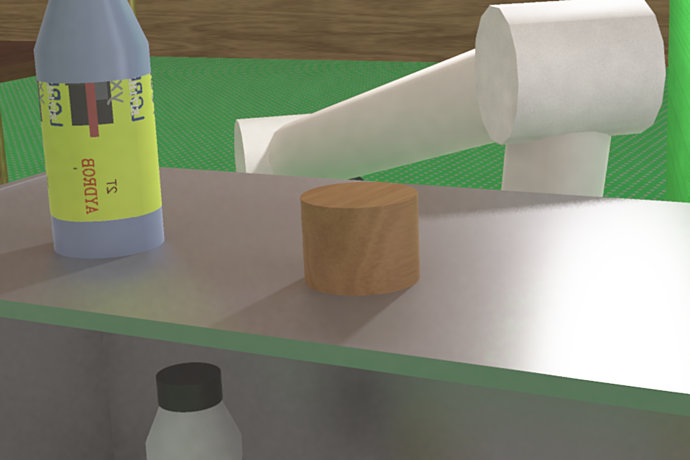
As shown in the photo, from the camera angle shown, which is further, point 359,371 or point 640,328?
point 359,371

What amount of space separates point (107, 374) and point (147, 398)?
0.029 metres

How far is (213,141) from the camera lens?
2.855m

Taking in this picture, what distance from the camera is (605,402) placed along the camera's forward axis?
0.356m

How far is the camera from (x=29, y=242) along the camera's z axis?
0.535 metres

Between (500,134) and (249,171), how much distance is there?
0.364 meters

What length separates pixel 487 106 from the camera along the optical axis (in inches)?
25.95

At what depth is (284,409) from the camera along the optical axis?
0.677 meters

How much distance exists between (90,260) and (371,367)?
0.524 feet

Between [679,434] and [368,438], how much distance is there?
0.529ft

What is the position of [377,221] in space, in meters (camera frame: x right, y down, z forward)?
(0.011, -0.003, 0.437)

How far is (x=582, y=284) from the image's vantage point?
44.4 centimetres

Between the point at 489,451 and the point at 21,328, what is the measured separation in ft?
0.818

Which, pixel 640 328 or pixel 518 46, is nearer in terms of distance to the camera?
pixel 640 328

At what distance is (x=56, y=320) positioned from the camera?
0.447m

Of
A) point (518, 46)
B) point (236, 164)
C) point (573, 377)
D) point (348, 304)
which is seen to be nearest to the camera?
point (573, 377)

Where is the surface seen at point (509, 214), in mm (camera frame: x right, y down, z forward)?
(70, -7, 547)

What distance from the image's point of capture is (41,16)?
15.705 feet

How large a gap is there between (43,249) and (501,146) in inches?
85.60

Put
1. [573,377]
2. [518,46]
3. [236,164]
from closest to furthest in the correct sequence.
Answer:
[573,377]
[518,46]
[236,164]

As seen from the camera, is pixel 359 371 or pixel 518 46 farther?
pixel 359 371

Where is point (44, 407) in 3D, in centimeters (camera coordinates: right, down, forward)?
(-16.1, 9.5, 68.5)

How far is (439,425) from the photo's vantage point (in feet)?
2.081
